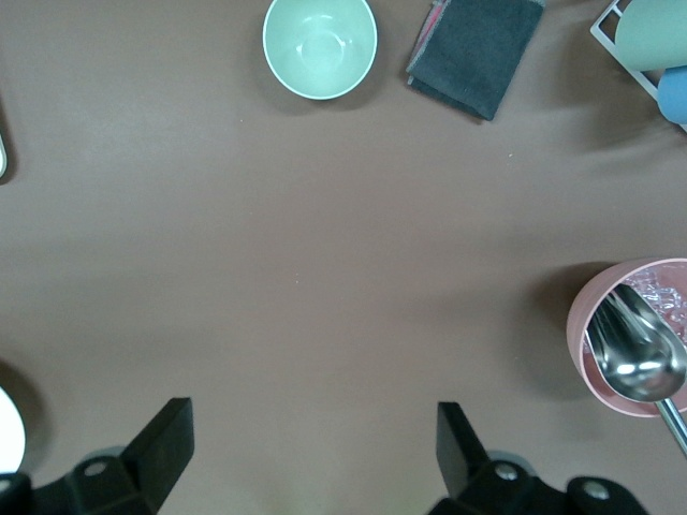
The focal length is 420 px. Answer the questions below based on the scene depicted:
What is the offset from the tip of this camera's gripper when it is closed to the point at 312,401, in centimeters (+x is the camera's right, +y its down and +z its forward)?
(-3.6, 14.0, 41.8)

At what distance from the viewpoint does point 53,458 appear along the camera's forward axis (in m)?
0.60

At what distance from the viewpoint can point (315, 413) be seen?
586 millimetres

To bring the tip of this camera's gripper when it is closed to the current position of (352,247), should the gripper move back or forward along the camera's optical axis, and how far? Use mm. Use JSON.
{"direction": "forward", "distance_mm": 368}

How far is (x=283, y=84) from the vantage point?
44.5 centimetres

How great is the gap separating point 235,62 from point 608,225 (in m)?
0.50

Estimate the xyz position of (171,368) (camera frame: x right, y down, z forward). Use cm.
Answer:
(-24.1, 15.0, 56.8)

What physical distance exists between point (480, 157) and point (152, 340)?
0.49m

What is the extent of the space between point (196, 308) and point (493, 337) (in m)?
0.40

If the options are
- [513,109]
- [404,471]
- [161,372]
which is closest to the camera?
[513,109]

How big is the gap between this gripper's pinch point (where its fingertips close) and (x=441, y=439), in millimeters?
49

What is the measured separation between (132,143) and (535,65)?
0.49 metres

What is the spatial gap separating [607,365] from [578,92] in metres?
0.33

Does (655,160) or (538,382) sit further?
(538,382)

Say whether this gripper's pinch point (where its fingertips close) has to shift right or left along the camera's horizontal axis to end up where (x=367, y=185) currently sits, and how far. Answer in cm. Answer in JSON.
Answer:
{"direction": "right", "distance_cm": 3.7}

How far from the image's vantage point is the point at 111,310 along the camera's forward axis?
548 millimetres

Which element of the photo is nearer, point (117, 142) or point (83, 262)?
point (117, 142)

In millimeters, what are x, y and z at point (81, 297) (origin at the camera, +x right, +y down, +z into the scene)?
(-350, 51, 544)

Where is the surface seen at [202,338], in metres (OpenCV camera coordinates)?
(-0.194, 0.107, 0.558)

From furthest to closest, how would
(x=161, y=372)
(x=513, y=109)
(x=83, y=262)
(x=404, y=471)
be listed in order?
1. (x=404, y=471)
2. (x=161, y=372)
3. (x=83, y=262)
4. (x=513, y=109)

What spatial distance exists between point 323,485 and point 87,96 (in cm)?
61.0

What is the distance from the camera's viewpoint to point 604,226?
0.53 m

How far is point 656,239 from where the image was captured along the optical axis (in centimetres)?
53.2

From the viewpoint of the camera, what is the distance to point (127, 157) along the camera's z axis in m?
0.50

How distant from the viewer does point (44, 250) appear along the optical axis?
1.735 ft

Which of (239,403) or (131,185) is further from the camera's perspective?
(239,403)

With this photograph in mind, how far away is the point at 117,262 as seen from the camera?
21.00 inches
